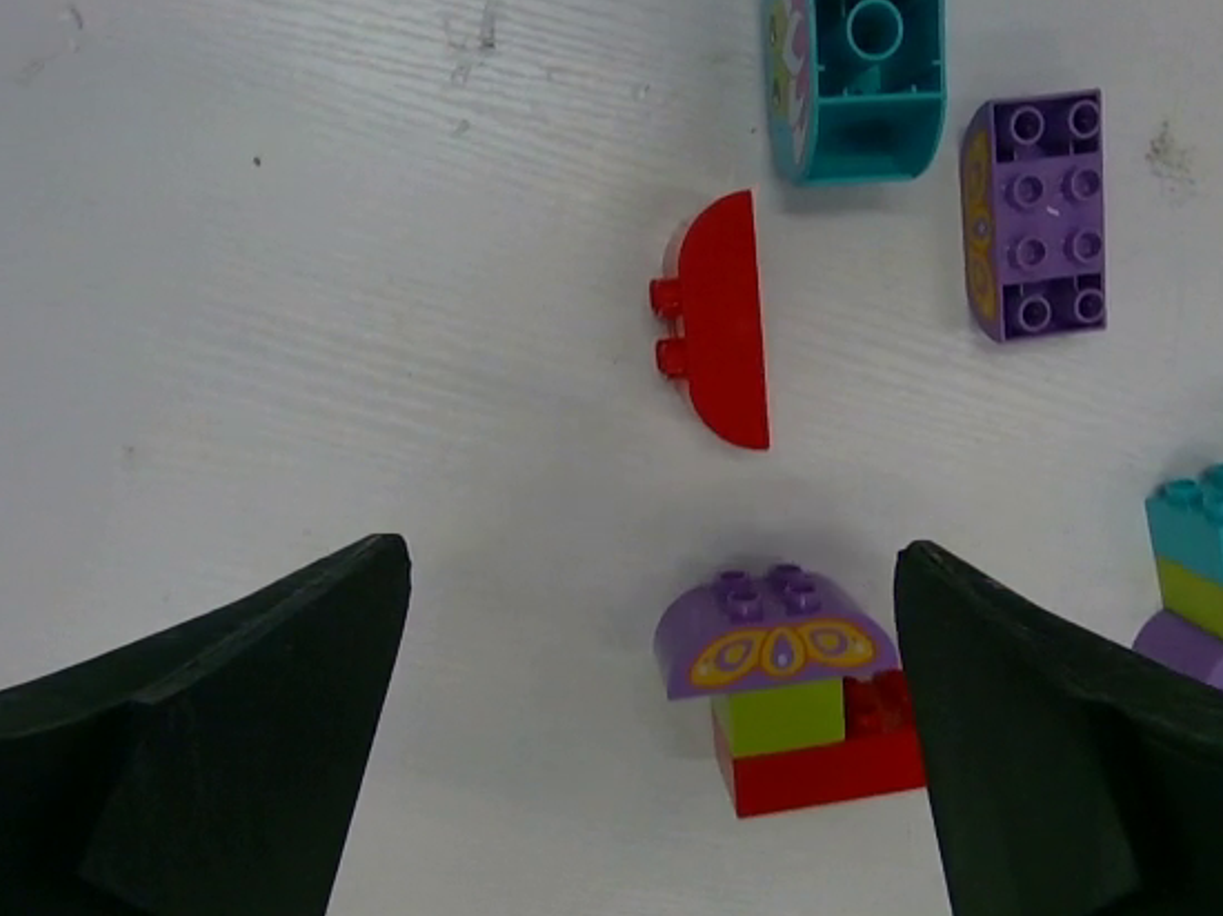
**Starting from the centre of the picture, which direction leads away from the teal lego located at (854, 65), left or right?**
left

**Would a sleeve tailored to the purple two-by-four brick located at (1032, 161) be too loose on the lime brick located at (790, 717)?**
yes

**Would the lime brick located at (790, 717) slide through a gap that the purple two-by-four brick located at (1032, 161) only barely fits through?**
yes

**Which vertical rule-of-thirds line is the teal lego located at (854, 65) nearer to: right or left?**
right

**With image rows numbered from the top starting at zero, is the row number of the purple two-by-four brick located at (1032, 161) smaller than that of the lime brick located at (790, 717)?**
yes

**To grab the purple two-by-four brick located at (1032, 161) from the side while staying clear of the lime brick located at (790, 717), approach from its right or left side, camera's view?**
right

